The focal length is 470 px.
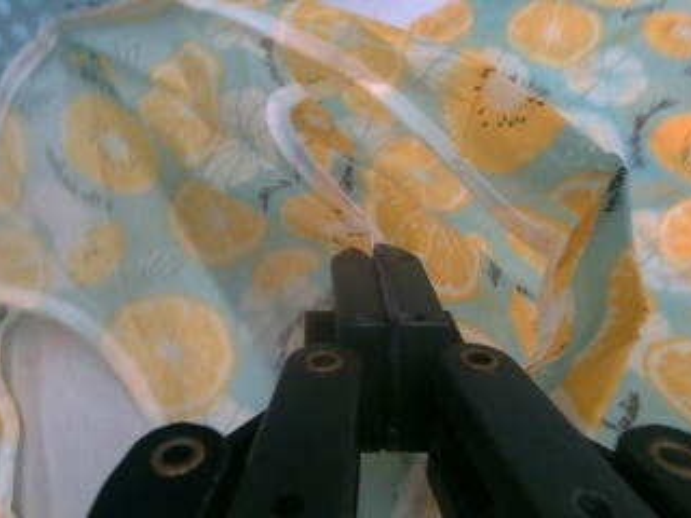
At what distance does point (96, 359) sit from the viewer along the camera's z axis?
0.648 ft

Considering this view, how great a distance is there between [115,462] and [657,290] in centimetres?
23.2

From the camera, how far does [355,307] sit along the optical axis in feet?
0.286

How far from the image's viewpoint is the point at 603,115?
250mm

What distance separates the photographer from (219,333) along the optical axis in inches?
7.89

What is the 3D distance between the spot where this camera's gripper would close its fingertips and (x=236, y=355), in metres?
0.104

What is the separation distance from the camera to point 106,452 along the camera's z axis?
0.586 feet

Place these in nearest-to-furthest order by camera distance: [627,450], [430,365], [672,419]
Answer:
1. [627,450]
2. [430,365]
3. [672,419]

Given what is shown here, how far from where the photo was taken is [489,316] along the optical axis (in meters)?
0.191

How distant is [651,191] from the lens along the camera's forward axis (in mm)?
228

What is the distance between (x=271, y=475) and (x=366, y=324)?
0.036 metres

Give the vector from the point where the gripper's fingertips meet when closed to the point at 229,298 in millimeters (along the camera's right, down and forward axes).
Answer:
(-56, 11, 93)

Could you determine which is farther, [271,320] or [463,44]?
[463,44]

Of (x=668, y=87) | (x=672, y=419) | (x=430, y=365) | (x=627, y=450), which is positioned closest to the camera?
(x=627, y=450)

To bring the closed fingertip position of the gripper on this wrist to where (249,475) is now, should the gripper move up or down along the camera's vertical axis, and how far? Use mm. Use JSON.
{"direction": "down", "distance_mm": 17}

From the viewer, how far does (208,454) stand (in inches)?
2.22

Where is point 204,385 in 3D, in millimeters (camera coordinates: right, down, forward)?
(-58, 52, 189)

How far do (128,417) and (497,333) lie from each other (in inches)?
5.99

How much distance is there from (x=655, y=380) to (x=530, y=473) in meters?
0.168

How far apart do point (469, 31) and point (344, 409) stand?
0.927 ft

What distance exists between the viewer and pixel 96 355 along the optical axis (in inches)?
7.80

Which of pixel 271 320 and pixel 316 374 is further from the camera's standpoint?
pixel 271 320

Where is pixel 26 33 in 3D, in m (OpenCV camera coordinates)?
(-0.182, -0.129, 0.260)

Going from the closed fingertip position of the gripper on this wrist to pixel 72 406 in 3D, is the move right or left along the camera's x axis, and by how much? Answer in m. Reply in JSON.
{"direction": "left", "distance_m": 0.117}

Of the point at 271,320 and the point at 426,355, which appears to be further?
the point at 271,320

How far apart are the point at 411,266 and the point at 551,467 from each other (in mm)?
60

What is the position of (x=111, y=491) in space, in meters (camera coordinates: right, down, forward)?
(-0.026, 0.026, 0.051)
